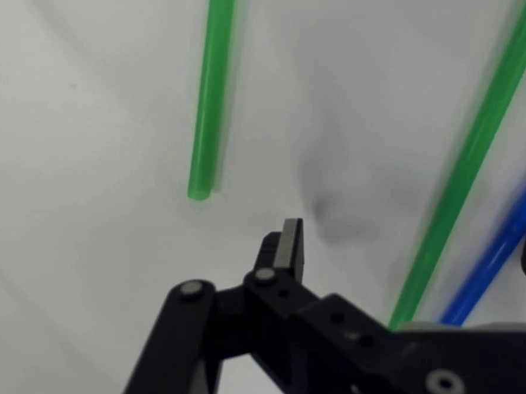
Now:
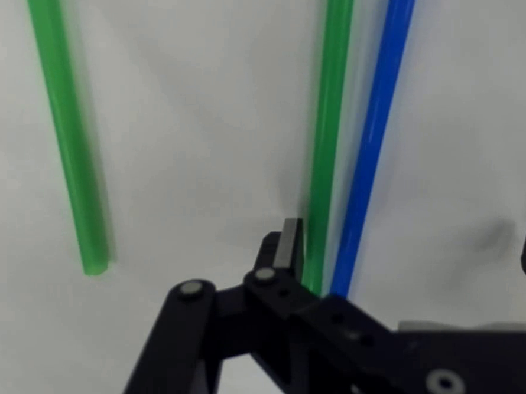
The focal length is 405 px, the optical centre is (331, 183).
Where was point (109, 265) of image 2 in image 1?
[212, 194]
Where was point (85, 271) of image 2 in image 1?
[189, 195]
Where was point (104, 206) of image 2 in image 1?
[225, 131]
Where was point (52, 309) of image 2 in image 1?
[143, 228]
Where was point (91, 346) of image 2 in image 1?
[168, 274]
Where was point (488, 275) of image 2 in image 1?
out of view
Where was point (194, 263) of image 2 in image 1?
[293, 209]
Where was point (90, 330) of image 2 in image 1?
[172, 257]
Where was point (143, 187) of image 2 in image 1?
[268, 120]
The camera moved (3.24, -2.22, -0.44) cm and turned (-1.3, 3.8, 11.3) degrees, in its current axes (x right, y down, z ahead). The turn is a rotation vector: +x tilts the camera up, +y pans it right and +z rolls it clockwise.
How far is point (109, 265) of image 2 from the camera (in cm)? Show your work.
In image 1: (212, 194)
Lens distortion: small
With the camera's turn undone = (212, 194) rotated by (1.3, -3.8, -11.3) degrees = (186, 211)
Shift in x = 186 - 109 = 77 px
Pixels from centre = 186 - 331 = -145 px
Depth = (focal length * move right - pixels from centre * move ahead) / shift = (405 * 3.24 - (-145) * (-0.44)) / 77 = (1312.2 - 63.8) / 77 = 1248.4 / 77 = 16.2 cm
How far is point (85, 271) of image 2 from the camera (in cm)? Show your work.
In image 1: (189, 195)
Lens distortion: small
With the camera's turn undone = (189, 195) rotated by (1.3, -3.8, -11.3) degrees = (163, 217)
Shift in x = 163 - 85 = 78 px
Pixels from centre = 163 - 331 = -168 px
Depth = (focal length * move right - pixels from centre * move ahead) / shift = (405 * 3.24 - (-168) * (-0.44)) / 78 = (1312.2 - 73.92) / 78 = 1238.28 / 78 = 15.9 cm
